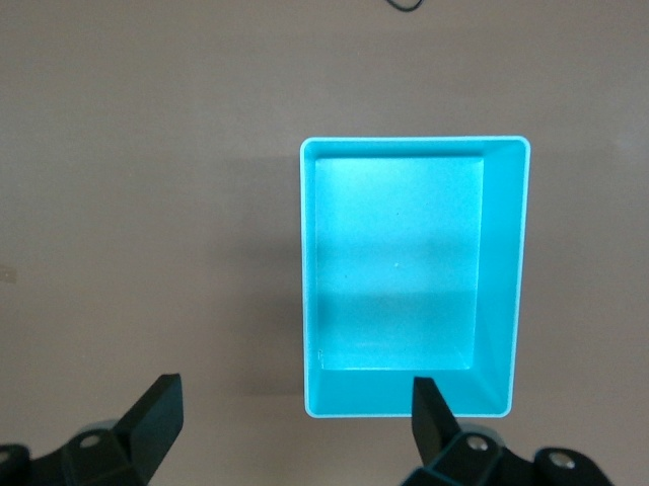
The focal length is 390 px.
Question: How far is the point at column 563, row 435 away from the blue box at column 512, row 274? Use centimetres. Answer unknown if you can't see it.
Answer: 30.3 centimeters.

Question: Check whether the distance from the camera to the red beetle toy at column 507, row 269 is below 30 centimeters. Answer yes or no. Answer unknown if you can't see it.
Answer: unknown

